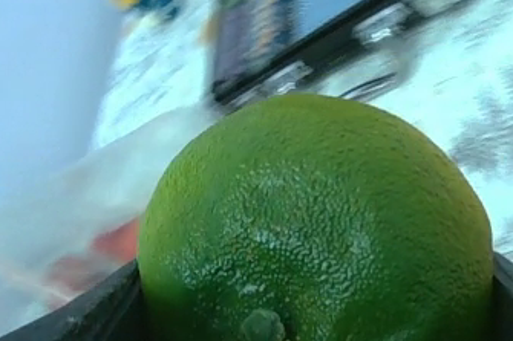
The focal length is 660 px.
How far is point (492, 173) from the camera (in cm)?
36.0
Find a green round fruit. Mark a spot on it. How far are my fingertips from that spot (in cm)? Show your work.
Where the fingertips would meet: pixel (319, 263), depth ≈ 14.9 cm
Green round fruit: pixel (314, 242), depth ≈ 10.6 cm
Ahead = object depth - fingertip depth = 10.6 - 14.9 = -4.3 cm
Right of the fingertips ≈ -0.1 cm
Down from the fingertips ≈ -0.9 cm
Total distance = sqrt(ahead^2 + right^2 + down^2) = sqrt((-4.3)^2 + (-0.1)^2 + (-0.9)^2) = 4.4 cm
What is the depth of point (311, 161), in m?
0.111
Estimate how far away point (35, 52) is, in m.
0.884
